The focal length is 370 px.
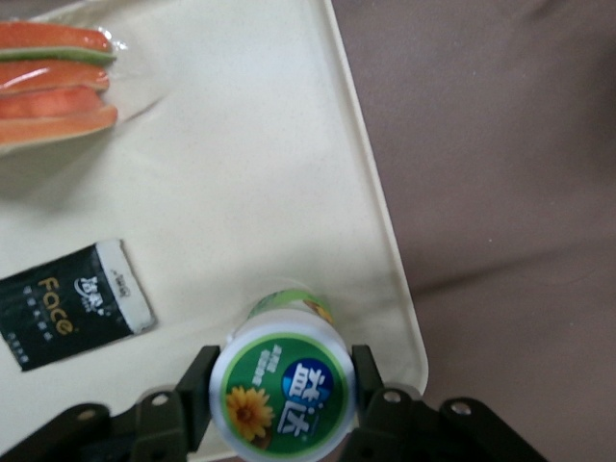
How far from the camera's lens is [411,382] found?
0.716 ft

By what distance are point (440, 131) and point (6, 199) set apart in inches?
10.17

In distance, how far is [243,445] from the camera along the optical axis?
0.429 feet

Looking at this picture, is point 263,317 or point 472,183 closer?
point 263,317

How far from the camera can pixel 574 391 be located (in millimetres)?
212

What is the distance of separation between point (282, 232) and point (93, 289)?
0.105 meters

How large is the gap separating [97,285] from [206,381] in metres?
0.107

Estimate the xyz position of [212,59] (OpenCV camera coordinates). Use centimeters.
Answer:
(-5.5, -9.5, 20.3)

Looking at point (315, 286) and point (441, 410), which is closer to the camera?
point (441, 410)

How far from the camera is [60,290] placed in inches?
7.74

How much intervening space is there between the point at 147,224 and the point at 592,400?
10.94 inches

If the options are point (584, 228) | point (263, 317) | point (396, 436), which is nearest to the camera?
point (396, 436)

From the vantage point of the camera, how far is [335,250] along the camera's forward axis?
21.1cm

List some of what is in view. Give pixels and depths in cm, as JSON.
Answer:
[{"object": "gum", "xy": [282, 393], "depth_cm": 13.2}, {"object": "smooth beige tray", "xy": [249, 174], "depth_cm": 21.0}]

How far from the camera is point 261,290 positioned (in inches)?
8.58

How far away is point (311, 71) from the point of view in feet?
0.655

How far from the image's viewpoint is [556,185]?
0.198 meters

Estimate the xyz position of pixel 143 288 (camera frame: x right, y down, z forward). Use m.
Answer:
(-0.102, 0.034, 0.223)
